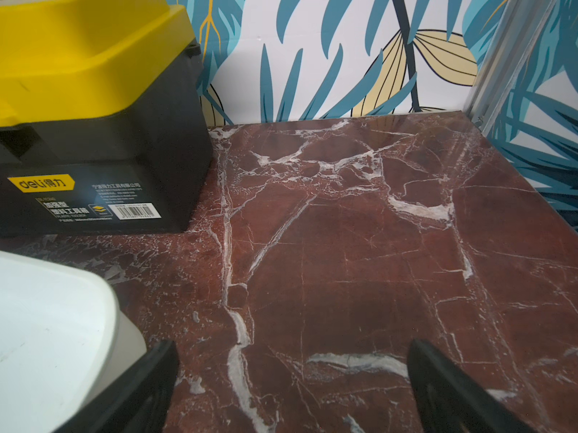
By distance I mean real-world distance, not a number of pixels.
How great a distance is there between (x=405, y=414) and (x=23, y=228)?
0.374 meters

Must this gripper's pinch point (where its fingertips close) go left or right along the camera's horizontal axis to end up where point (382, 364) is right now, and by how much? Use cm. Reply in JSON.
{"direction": "right", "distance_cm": 6.3}

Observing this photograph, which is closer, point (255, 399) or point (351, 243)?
point (255, 399)

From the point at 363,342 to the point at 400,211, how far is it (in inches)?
5.31

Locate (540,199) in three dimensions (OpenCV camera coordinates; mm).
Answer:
(265, -17, 253)

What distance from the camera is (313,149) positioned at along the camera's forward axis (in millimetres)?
339

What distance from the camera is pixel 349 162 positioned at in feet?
1.032

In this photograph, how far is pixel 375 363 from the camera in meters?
0.171

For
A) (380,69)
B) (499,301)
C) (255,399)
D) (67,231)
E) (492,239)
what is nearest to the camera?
(255,399)

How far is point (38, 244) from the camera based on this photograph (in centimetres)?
26.2

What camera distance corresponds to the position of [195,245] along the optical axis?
0.247 m

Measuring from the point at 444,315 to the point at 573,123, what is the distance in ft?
0.940

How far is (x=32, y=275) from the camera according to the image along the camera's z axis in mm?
169

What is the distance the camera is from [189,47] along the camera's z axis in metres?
0.235

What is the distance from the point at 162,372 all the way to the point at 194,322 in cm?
11.9

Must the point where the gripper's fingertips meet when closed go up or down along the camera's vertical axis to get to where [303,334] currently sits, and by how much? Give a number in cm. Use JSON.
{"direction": "down", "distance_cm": 3.4}

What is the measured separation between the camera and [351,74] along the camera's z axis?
38.2 centimetres

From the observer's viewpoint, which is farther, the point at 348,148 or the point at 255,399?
the point at 348,148

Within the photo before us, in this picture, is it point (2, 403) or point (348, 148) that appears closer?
point (2, 403)

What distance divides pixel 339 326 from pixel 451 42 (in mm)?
408

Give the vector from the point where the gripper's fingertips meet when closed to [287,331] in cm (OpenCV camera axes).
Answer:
(-0.2, 3.3, 9.3)

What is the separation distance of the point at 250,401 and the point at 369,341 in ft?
0.298

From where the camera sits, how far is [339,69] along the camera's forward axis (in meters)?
0.377

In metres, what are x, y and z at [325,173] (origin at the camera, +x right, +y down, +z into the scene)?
(0.046, -0.050, 0.304)

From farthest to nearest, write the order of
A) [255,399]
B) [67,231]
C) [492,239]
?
[67,231]
[492,239]
[255,399]

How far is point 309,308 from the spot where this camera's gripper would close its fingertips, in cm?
10.6

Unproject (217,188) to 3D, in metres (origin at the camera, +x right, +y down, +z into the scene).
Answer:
(-0.088, -0.033, 0.300)
